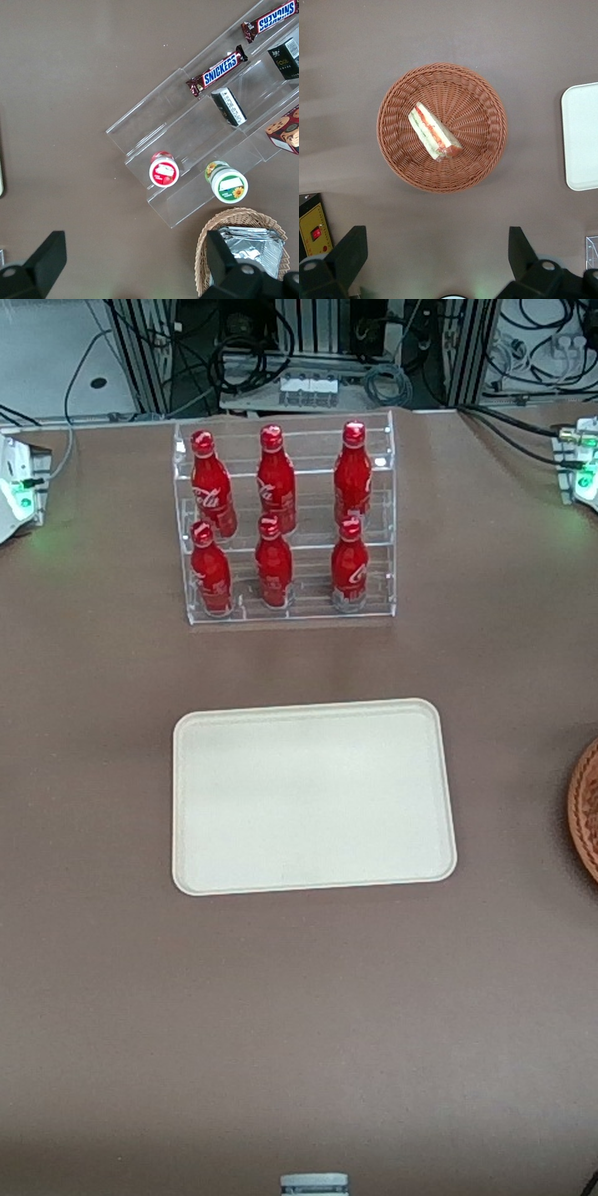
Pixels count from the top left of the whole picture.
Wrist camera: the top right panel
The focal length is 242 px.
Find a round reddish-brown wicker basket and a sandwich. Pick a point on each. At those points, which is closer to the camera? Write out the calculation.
Round reddish-brown wicker basket: at (390, 143), depth ≈ 56.7 cm
Sandwich: at (434, 132), depth ≈ 49.6 cm
Depths: 49.6 < 56.7
Closer: sandwich
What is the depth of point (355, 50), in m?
0.556
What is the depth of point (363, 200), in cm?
63.8
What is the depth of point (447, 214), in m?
0.646
